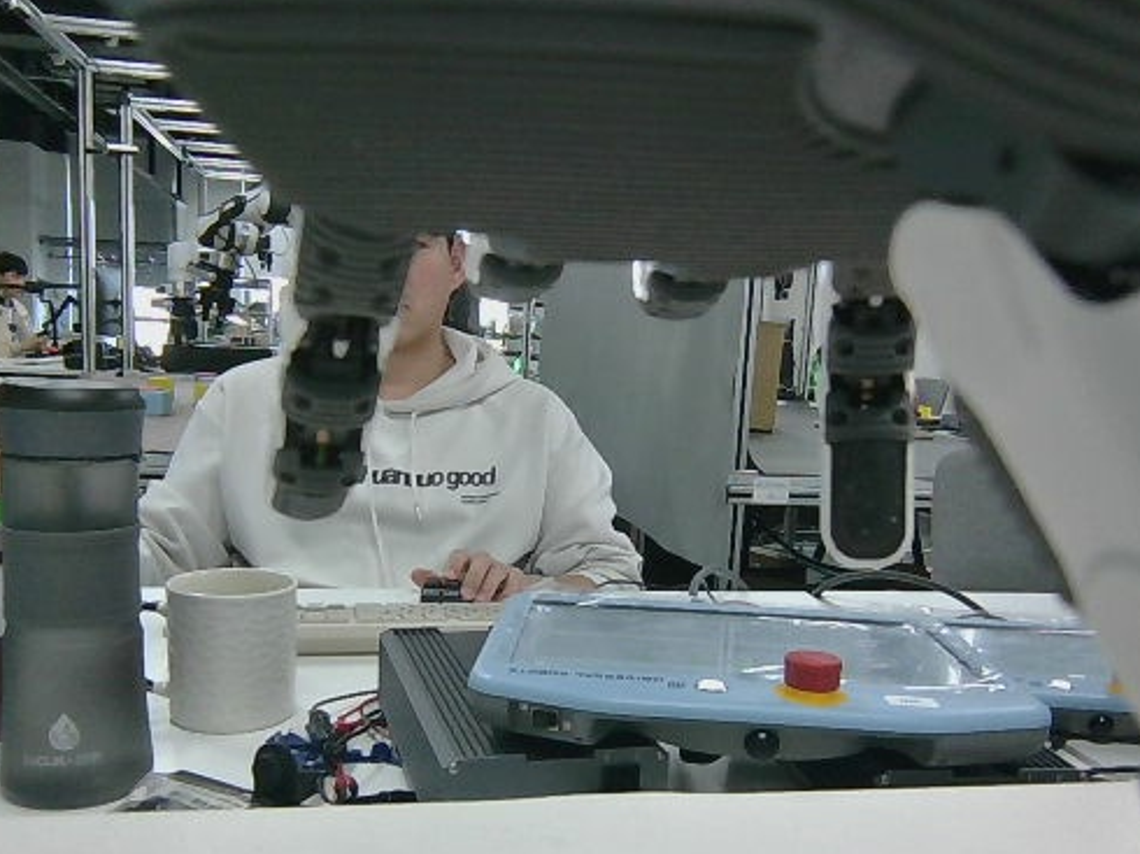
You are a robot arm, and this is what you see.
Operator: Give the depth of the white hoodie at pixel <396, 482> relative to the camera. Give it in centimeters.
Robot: approx. 133.0 cm
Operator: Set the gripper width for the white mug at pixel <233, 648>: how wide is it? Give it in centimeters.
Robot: approx. 8.0 cm
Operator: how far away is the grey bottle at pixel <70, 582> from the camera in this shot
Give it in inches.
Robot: approx. 22.3 in
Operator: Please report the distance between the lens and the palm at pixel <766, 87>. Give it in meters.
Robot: approx. 0.081 m
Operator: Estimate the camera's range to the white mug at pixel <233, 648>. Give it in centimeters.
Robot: approx. 69.1 cm
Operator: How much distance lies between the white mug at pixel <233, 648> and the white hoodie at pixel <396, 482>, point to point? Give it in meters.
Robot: approx. 0.653 m
